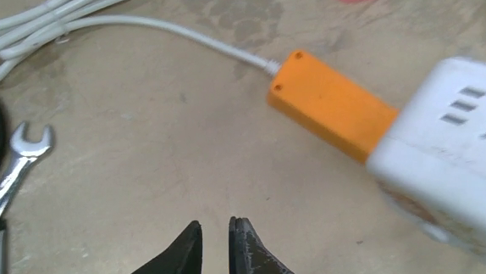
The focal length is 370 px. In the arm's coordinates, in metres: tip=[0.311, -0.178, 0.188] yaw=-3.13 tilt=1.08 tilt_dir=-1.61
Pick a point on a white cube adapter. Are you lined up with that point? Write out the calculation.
White cube adapter: at (482, 147)
Going straight down, the gripper lands at: (210, 237)
Gap right in the image ~ 0.086 m
Gap up in the image ~ 0.023 m
Image right, in the arm's axes = (cos(yaw), sin(yaw)) = (cos(-3.13), sin(-3.13)) = (-1.000, -0.012)
Image up, in the arm's axes = (-sin(yaw), cos(yaw)) = (0.012, -1.000)
Move = gap right * image right + gap up * image up = 0.086 * (-1.000, -0.012) + 0.023 * (0.012, -1.000) = (-0.086, -0.024) m
New position = tip + move = (0.311, -0.178) + (-0.086, -0.024) = (0.225, -0.202) m
Length of the move = sqrt((-0.086)**2 + (-0.024)**2) = 0.089 m
Lined up (within 0.02 m)? 0.089 >= 0.02, so no
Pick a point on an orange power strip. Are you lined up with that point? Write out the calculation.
Orange power strip: at (330, 105)
Going straight down, the gripper lands at: (210, 237)
Gap right in the image ~ 0.101 m
Gap up in the image ~ 0.111 m
Image right, in the arm's axes = (cos(yaw), sin(yaw)) = (cos(-3.13), sin(-3.13)) = (-1.000, -0.012)
Image up, in the arm's axes = (-sin(yaw), cos(yaw)) = (0.012, -1.000)
Move = gap right * image right + gap up * image up = 0.101 * (-1.000, -0.012) + 0.111 * (0.012, -1.000) = (-0.100, -0.112) m
New position = tip + move = (0.311, -0.178) + (-0.100, -0.112) = (0.211, -0.290) m
Length of the move = sqrt((-0.100)**2 + (-0.112)**2) = 0.150 m
Lined up (within 0.02 m)? 0.150 >= 0.02, so no
